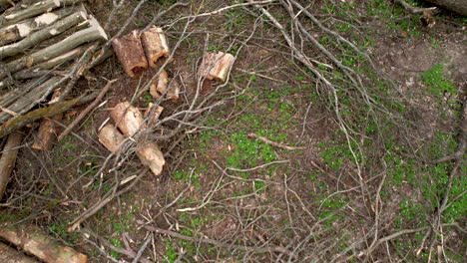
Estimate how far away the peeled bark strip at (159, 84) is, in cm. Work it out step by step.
Edge pixels: (167, 73), (150, 94)
True size ≈ 32.4 cm
Size in pixels = √((167 - 150)² + (94 - 73)²) = 27 px
Focal length ≈ 320 px
Distance = focal length × true size / size in pixels = 320 × 32.4 / 27 = 384.0 cm
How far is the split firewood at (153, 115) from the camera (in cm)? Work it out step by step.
Edge pixels: (156, 105), (147, 124)
True size ≈ 24.8 cm
Size in pixels = √((156 - 147)² + (124 - 105)²) = 21 px
Distance = focal length × true size / size in pixels = 320 × 24.8 / 21 = 377.9 cm
